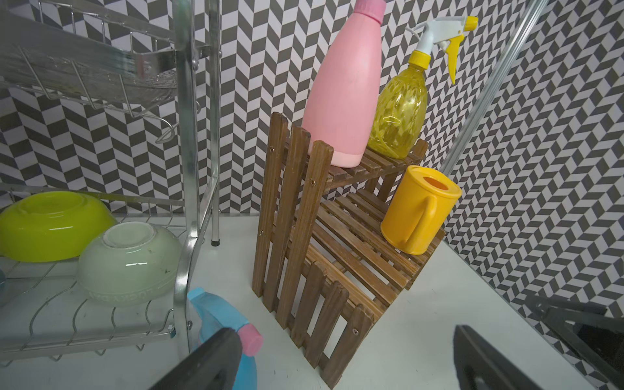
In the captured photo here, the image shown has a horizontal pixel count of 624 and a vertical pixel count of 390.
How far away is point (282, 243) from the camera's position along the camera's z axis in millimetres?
311

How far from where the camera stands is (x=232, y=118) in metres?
0.454

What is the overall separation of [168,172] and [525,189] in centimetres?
92.5

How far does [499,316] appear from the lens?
558mm

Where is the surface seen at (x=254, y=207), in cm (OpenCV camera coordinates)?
(-19.0, 0.7, 58.5)

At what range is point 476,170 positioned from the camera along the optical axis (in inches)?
29.43

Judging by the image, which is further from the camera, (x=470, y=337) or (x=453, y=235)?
(x=453, y=235)

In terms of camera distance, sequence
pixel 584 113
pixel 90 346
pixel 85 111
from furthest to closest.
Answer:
pixel 584 113, pixel 85 111, pixel 90 346

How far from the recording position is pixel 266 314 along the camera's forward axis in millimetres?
383

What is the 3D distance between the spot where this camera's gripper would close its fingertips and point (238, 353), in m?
0.040

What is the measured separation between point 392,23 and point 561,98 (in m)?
0.480

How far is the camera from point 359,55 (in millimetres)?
207

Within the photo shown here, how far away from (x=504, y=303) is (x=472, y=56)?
656 mm

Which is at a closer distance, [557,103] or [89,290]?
[89,290]

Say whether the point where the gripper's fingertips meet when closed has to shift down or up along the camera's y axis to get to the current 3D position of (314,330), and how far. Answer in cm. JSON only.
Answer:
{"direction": "down", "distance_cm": 11.4}

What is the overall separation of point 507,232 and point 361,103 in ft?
2.322

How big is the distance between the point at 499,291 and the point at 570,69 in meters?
0.596

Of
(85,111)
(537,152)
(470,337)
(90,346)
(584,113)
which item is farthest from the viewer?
(537,152)

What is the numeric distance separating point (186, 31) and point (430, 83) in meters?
0.626

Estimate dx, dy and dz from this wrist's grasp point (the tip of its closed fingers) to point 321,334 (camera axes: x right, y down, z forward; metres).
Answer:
(-0.006, 0.117, 0.205)

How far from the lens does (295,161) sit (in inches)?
9.69

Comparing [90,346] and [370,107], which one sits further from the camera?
[90,346]

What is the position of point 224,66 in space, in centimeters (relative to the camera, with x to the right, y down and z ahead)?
(-18.7, -23.9, 40.3)

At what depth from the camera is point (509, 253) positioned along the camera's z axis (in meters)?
0.663

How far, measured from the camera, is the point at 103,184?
0.426 metres

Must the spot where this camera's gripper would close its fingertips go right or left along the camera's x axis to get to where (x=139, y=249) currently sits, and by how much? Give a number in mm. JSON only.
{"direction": "left", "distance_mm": 244}

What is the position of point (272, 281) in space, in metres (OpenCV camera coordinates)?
(-0.085, 0.118, 0.353)
